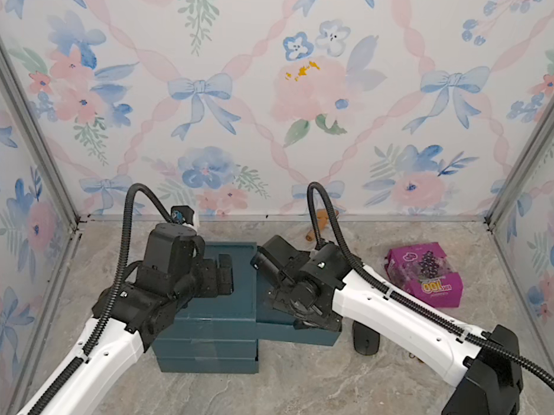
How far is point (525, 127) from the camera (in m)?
1.056
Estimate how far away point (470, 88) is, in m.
0.980
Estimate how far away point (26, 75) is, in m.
0.950
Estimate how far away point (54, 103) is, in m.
1.003
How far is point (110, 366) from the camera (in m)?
0.486
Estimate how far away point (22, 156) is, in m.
1.062
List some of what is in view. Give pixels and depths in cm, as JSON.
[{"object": "teal drawer cabinet", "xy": [213, 336], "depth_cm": 81.9}]
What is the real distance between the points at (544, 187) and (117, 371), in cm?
107.4
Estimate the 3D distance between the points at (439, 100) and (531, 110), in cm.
21.8
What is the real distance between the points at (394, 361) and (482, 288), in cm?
32.4
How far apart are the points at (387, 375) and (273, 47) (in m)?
0.733
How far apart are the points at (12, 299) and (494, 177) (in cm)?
122.8
